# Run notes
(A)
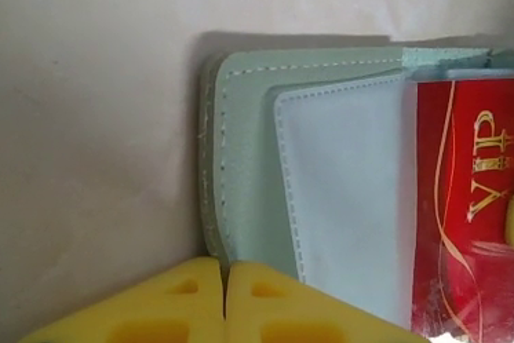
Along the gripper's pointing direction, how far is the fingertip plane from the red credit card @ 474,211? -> 1.7 in
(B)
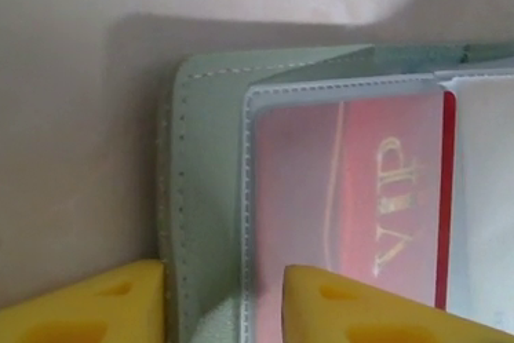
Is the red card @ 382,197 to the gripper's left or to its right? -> Right
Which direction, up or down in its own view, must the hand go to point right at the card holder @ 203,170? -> Up
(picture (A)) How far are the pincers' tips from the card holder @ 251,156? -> 0.9 in
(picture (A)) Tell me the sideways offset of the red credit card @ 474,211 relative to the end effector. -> Right: 2.6 in
